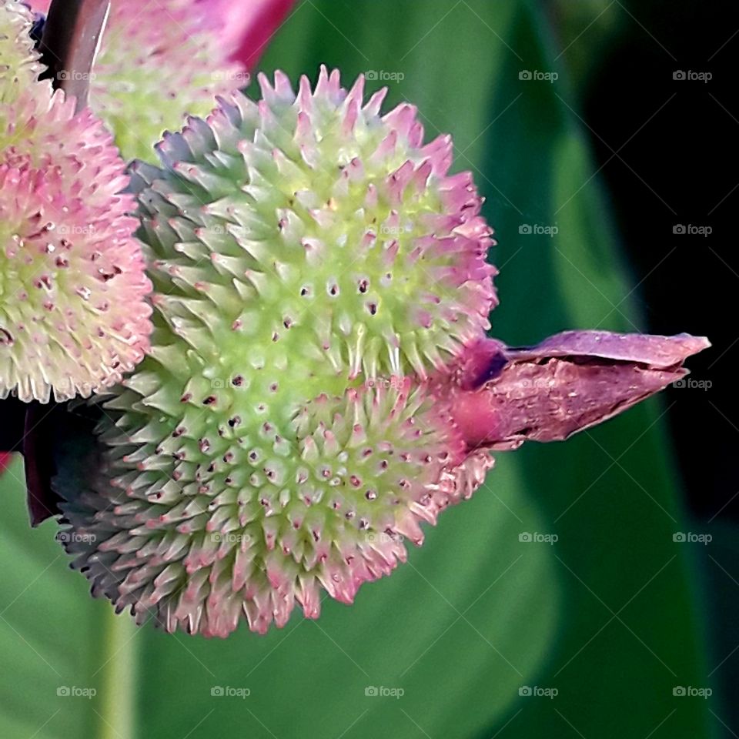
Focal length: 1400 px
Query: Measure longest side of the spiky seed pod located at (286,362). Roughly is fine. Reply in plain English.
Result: Roughly 3 centimeters.
